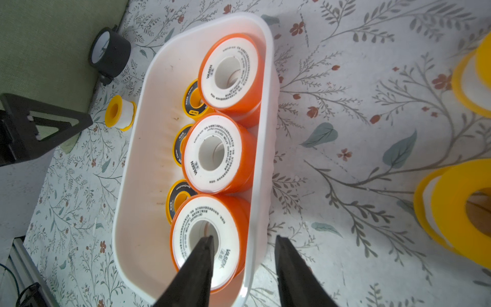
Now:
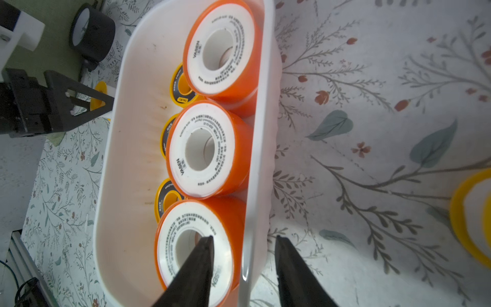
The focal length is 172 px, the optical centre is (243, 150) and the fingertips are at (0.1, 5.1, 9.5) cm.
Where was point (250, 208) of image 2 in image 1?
[253, 203]
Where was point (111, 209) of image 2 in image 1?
[129, 207]
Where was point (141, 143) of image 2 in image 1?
[156, 149]
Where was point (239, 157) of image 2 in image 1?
[244, 159]
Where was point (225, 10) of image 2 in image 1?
[234, 42]
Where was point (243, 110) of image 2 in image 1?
[248, 121]
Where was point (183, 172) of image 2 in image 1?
[197, 172]
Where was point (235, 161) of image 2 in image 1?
[241, 162]
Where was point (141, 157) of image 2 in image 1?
[156, 162]
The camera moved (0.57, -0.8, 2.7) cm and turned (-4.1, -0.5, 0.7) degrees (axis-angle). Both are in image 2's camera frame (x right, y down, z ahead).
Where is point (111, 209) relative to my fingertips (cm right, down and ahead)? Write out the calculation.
Match in image 1: (129, 207)
Lens distortion: small
Corrected for the turn = (129, 207) rotated by (4.1, 0.5, -0.7) degrees = (134, 195)
Parallax in x = 134 - 111 = 23 px
Pixels from centre = 134 - 243 = -109 px
Depth = (focal length * move right - pixels from centre * move ahead) / parallax = (172 * 0.57 - (-109) * 2.7) / 23 = (98.04 - (-294.3)) / 23 = 392.34 / 23 = 17.1 cm
Right of the camera ~ -13.1 cm
Down from the camera ~ 5.5 cm
From the fingertips = (right, down, depth) - fingertips = (-13.1, 5.5, 17.1) - (0.1, 5.1, 9.5) = (-13.2, 0.4, 7.6) cm
Would the fingertips close on that exact spot? no
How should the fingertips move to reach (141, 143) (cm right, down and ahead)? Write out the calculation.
Match in image 1: (156, 149)
Lens distortion: small
Corrected for the turn = (156, 149) rotated by (4.1, 0.5, -0.7) degrees = (158, 138)
Parallax in x = 158 - 141 = 17 px
Pixels from centre = 158 - 243 = -85 px
Depth = (focal length * move right - pixels from centre * move ahead) / parallax = (172 * 0.57 - (-85) * 2.7) / 17 = (98.04 - (-229.5)) / 17 = 327.54 / 17 = 19.3 cm
Right of the camera = (x - centre x) * depth / focal length = (141 - 243) * 19.3 / 172 = -11.4 cm
Down from the camera = (y - centre y) * depth / focal length = (143 - 150) * 19.3 / 172 = -0.8 cm
From the fingertips = (right, down, depth) - fingertips = (-11.4, -0.8, 19.3) - (0.1, 5.1, 9.5) = (-11.5, -5.9, 9.8) cm
Would the fingertips close on that exact spot? no
